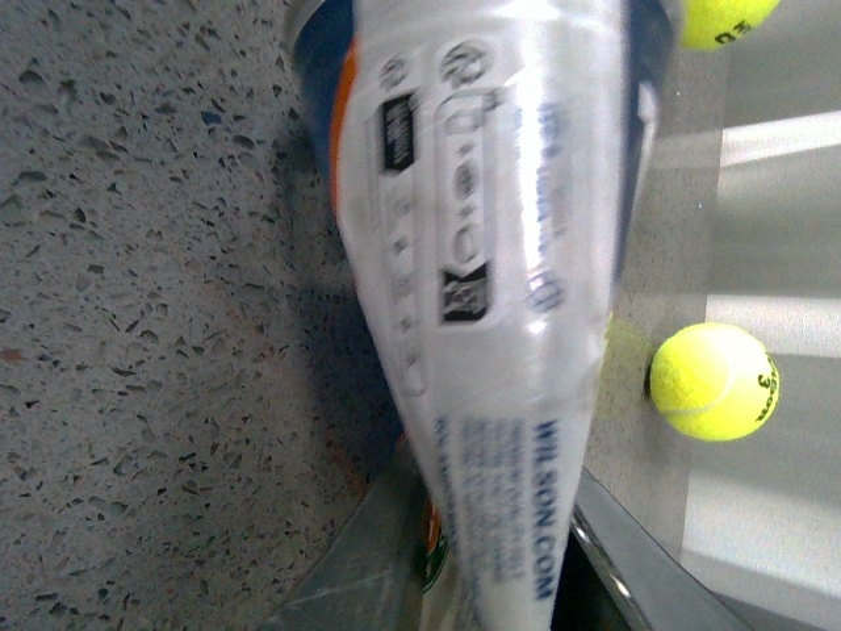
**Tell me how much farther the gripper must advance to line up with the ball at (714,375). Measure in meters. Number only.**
0.151

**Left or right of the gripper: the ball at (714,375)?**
right

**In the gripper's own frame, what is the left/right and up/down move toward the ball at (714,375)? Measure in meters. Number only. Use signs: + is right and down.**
[0.148, 0.094]

